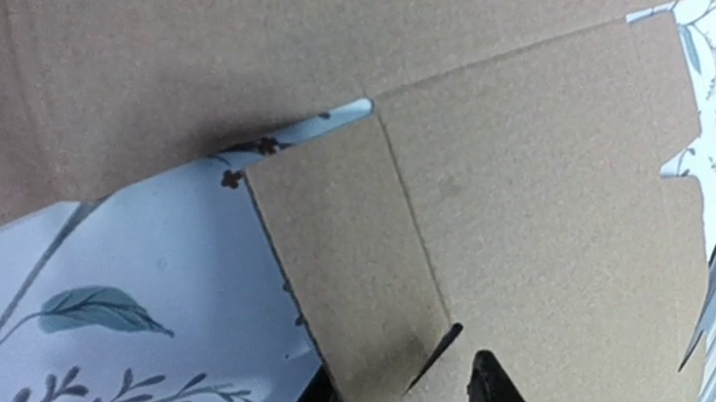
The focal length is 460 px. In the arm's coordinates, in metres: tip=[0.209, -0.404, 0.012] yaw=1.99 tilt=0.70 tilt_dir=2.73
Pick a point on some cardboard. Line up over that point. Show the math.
Cardboard: at (171, 18)
Going straight down, the gripper lands at: (390, 357)
Gap right in the picture ≈ -0.047 m
Gap up in the picture ≈ 0.074 m
Picture right, in the arm's axes = (cos(yaw), sin(yaw)) = (cos(1.99), sin(1.99)) = (-0.407, 0.913)
Picture up, in the arm's axes = (-sin(yaw), cos(yaw)) = (-0.913, -0.407)
Move = gap right × picture right + gap up × picture up = -0.047 × (-0.407, 0.913) + 0.074 × (-0.913, -0.407) = (-0.048, -0.073) m
New position = tip + move = (0.209, -0.404) + (-0.048, -0.073) = (0.161, -0.477) m
Distance to move = √((-0.048)² + (-0.073)²) = 0.087 m
Already lined up (within 0.02 m)? 0.087 ≥ 0.02, so no
